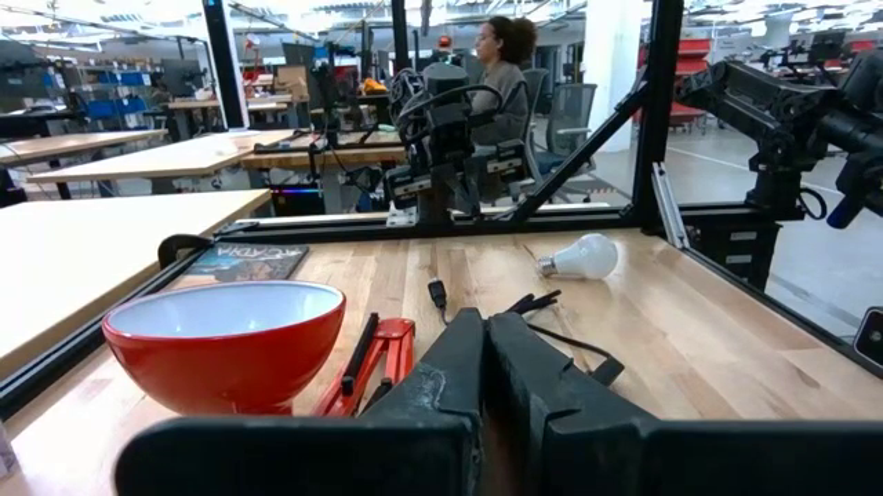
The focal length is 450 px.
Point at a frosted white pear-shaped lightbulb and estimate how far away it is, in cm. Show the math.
Pixel: (587, 259)
Opposite edges: (559, 274), (615, 246)
Size in the image = √((615 − 559)² + (274 − 246)²) = 63 px
True size ≈ 7.7 cm
Distance from the camera = focal length × true size ÷ size in the image = 450 × 7.7 ÷ 63 = 55.0 cm
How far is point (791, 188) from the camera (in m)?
0.768
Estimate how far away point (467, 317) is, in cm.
9.6
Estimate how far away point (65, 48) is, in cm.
407.9
